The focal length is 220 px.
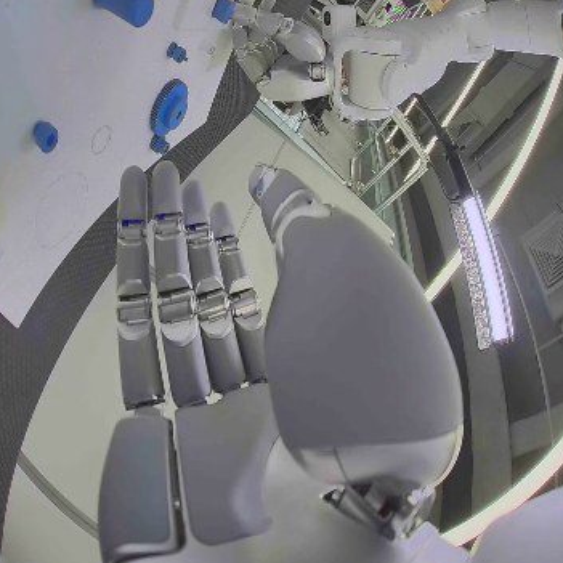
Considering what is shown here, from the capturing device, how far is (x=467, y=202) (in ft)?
1.642

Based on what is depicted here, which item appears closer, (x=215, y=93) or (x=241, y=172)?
(x=215, y=93)

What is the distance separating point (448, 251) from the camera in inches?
82.45

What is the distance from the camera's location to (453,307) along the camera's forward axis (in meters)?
2.012

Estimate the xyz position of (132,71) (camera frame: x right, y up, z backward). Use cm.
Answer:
(-13.5, 14.5, -12.8)

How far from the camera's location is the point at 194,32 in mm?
165

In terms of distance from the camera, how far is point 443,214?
219.3 cm

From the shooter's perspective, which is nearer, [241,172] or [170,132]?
[170,132]

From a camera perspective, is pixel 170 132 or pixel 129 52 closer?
pixel 129 52

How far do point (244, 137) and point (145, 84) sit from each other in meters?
1.111

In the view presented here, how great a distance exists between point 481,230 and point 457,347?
80.62 inches

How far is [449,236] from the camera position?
2.075 m

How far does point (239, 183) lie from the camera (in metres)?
1.125

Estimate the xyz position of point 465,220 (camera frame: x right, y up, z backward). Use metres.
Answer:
(0.563, 0.135, -0.505)

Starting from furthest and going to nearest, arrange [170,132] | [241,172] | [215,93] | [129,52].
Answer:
[241,172]
[215,93]
[170,132]
[129,52]

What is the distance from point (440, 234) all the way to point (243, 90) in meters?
2.711

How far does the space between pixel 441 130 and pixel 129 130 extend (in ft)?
2.745

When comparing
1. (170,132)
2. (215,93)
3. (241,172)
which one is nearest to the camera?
(170,132)

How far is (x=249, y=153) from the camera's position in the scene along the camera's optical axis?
3.775 ft

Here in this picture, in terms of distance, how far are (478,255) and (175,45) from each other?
769mm

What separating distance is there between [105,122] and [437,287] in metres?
1.838

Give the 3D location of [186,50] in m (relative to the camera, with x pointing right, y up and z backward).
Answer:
(-0.111, 0.207, -0.176)

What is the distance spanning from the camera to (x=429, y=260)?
221.7cm
